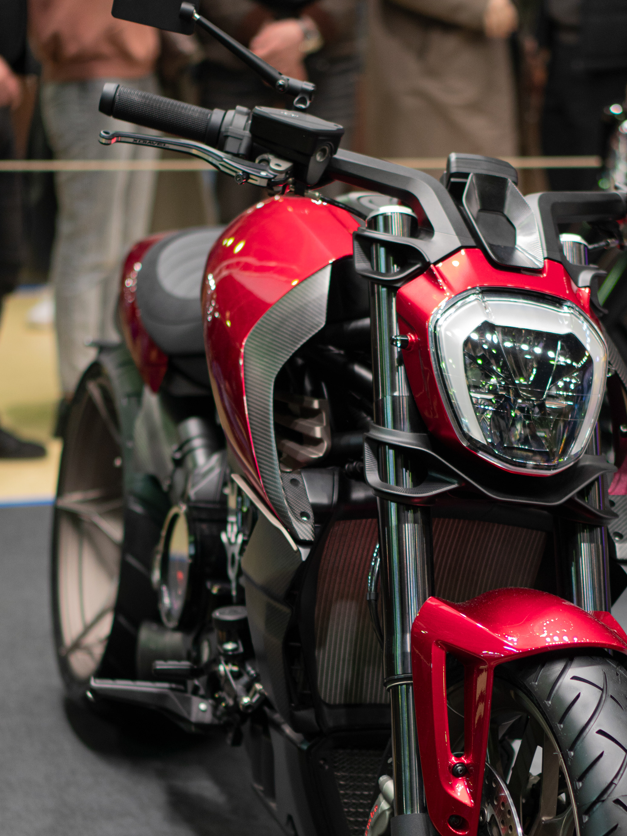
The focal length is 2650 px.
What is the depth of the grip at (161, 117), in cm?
314.8
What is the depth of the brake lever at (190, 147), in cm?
304.9
